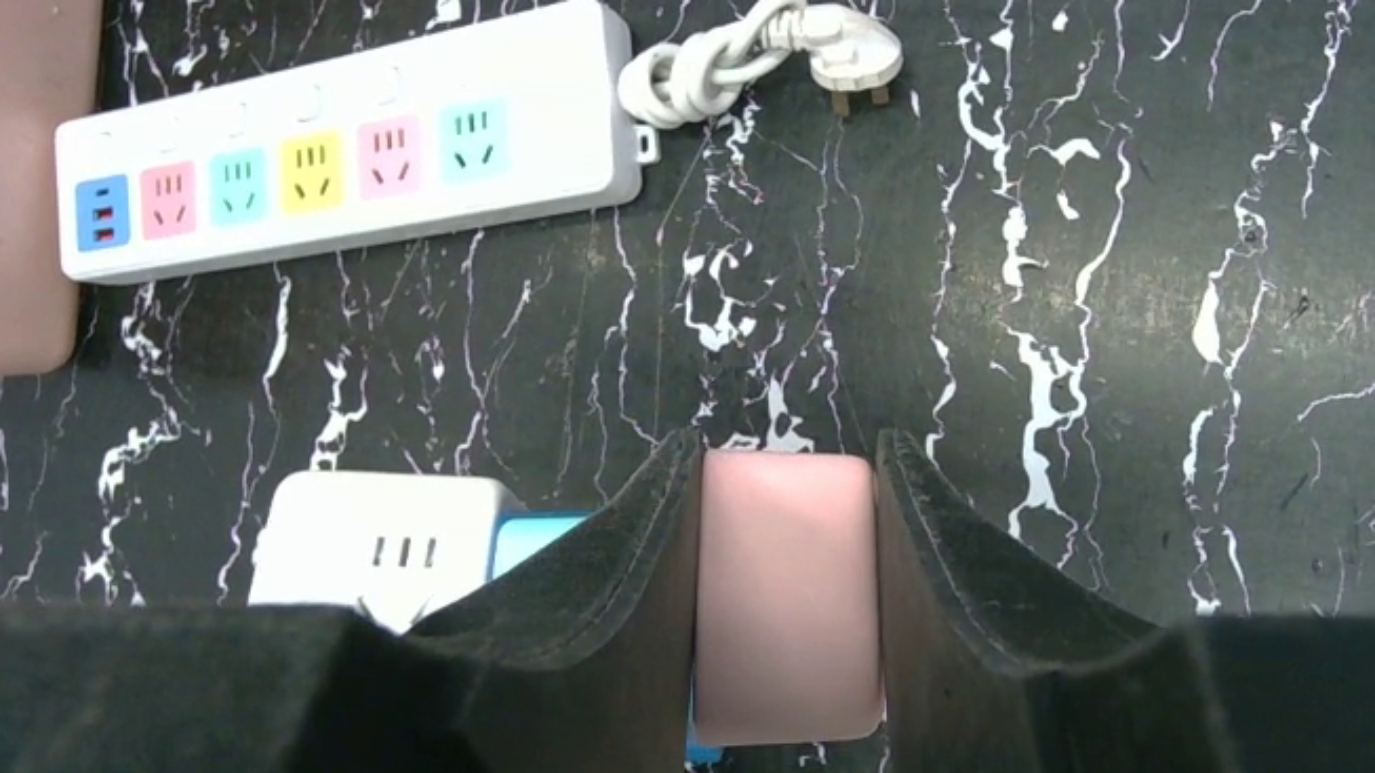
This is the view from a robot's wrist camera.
* **the white socket strip @ [457, 129] width, estimated:** 8.1 cm
